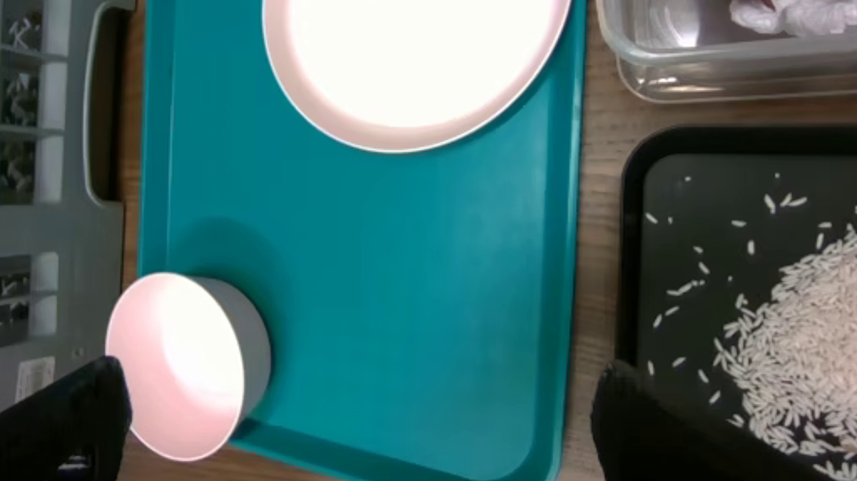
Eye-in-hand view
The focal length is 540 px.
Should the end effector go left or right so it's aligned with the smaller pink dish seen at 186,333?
For alignment with the smaller pink dish seen at 186,333, the direction of travel is left.
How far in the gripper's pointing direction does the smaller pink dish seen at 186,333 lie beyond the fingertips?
Looking down the gripper's axis, the fingertips are behind the smaller pink dish seen at 186,333 by 23.8 cm.
